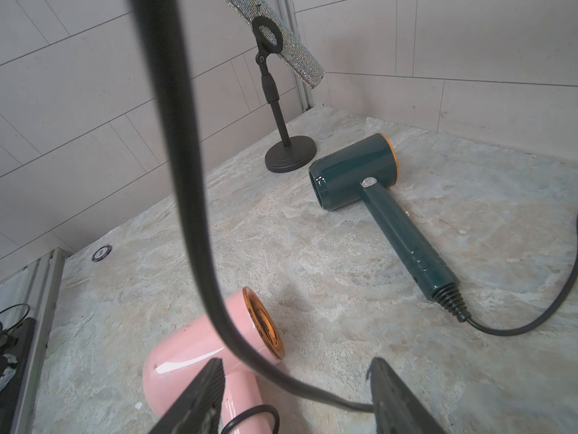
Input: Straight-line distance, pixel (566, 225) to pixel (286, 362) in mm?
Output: 329
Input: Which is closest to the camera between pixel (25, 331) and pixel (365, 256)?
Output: pixel (365, 256)
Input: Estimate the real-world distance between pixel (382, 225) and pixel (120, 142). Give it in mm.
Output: 609
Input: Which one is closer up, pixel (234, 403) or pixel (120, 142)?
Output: pixel (234, 403)
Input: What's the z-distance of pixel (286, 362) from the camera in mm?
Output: 247
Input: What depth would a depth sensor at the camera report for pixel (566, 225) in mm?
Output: 253
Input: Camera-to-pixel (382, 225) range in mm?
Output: 293
